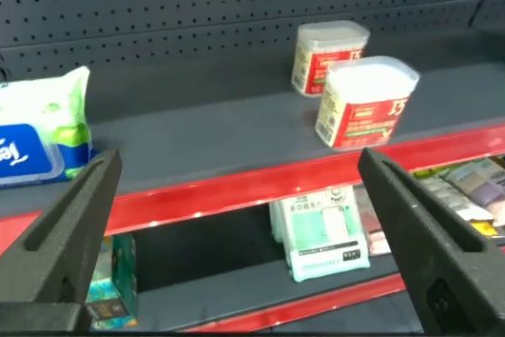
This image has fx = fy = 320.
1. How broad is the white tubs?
Roughly 8.4 centimetres.
